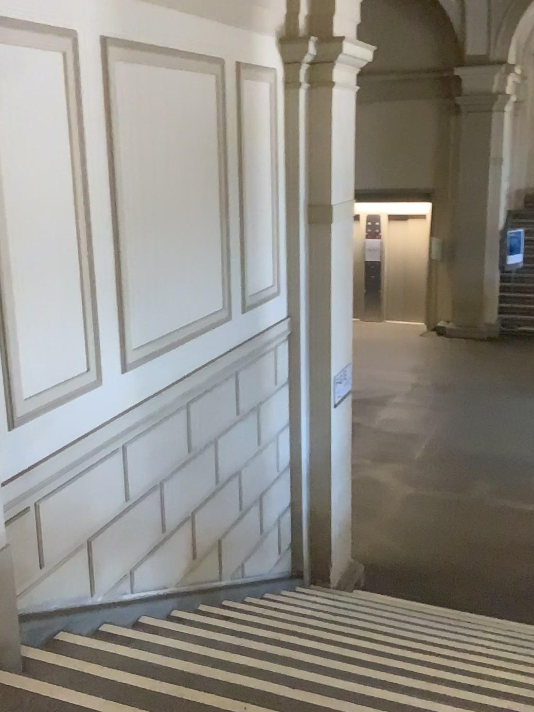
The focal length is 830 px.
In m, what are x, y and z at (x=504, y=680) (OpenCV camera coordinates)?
(1.01, 1.38, 3.59)

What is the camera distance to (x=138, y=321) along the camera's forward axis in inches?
154

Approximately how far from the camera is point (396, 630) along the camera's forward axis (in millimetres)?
4452

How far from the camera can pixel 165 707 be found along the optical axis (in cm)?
249

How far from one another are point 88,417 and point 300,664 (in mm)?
1347

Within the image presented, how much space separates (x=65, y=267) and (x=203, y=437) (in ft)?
5.55

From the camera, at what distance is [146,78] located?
151 inches

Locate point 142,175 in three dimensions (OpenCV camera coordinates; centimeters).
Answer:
(-59, -85, 386)

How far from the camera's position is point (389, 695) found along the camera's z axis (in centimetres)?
307

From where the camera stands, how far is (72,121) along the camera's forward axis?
3274mm

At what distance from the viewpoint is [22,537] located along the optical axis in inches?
124

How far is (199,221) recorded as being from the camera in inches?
176

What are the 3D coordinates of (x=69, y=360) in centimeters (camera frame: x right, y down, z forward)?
(-82, 2, 341)

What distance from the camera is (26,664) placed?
9.09 ft

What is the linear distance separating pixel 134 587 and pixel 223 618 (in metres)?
0.46
